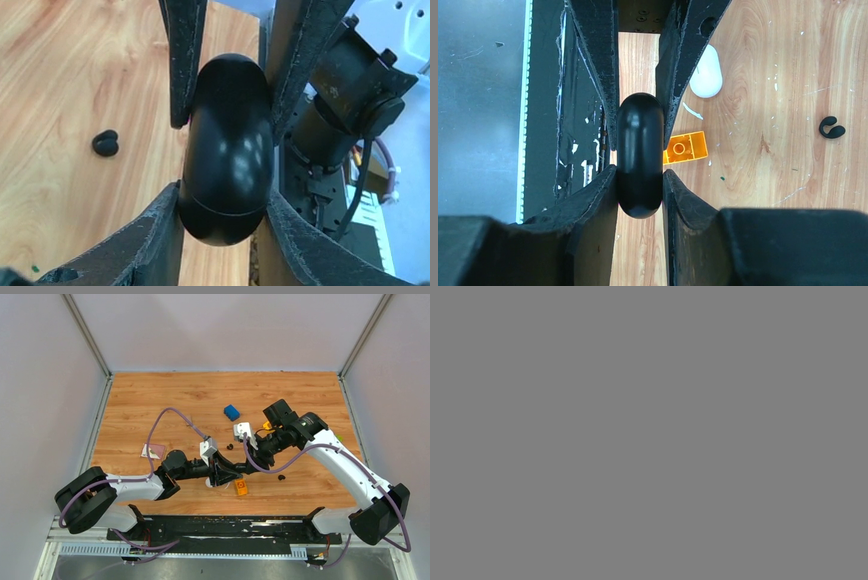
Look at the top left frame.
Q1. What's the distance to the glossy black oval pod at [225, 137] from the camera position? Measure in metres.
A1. 0.114

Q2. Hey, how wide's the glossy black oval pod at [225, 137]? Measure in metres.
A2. 0.024

